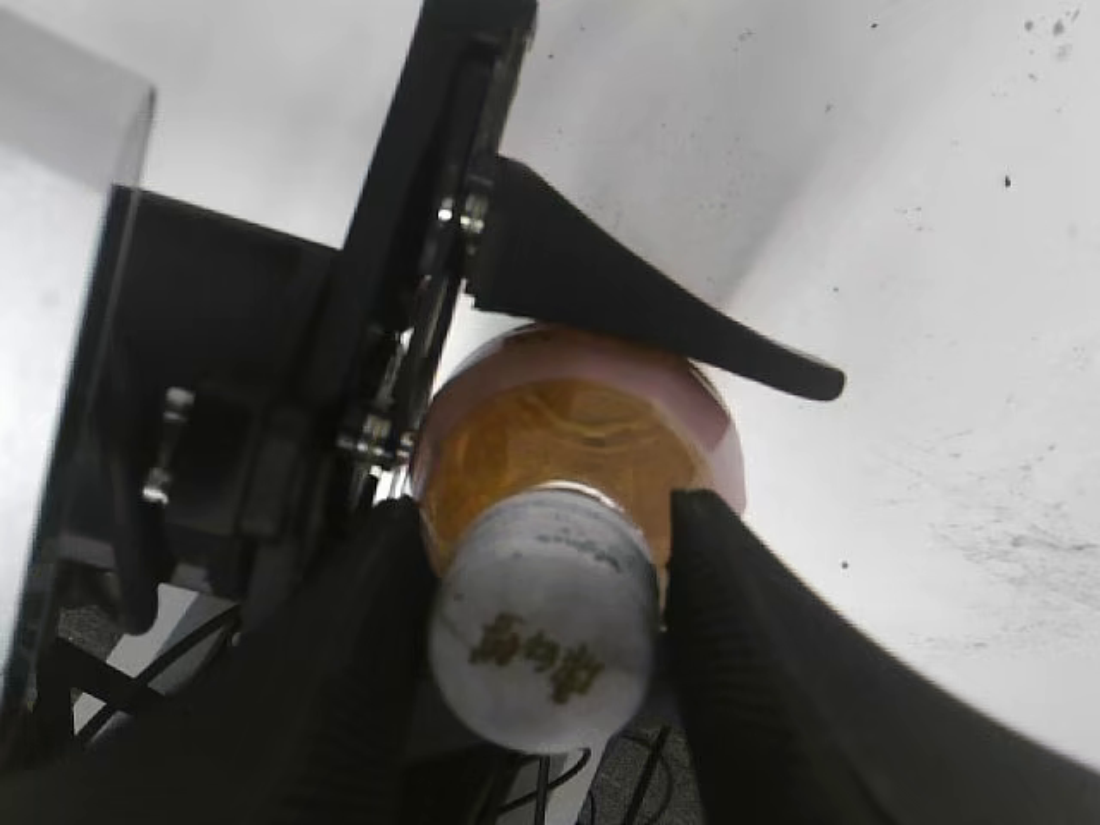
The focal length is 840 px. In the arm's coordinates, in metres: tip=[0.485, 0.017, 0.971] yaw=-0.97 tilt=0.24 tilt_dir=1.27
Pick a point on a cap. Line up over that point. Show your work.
Cap: pixel (545, 641)
Going straight down, the gripper lands at: (546, 558)
Error right in the picture ≈ 0.002 m
Error up in the picture ≈ -0.003 m
Picture right, in the arm's axes = (cos(yaw), sin(yaw)) = (cos(-0.97), sin(-0.97)) = (0.565, -0.825)
Picture up, in the arm's axes = (-sin(yaw), cos(yaw)) = (0.825, 0.565)
Move = error right × picture right + error up × picture up = 0.002 × (0.565, -0.825) + (-0.003) × (0.825, 0.565) = (-0.001, -0.003) m
Goal = tip + move = (0.485, 0.017) + (-0.001, -0.003) = (0.484, 0.014) m
Distance to move = √((-0.001)² + (-0.003)²) = 0.003 m
Lined up before moving (within 0.02 m)? 0.003 < 0.02, so yes
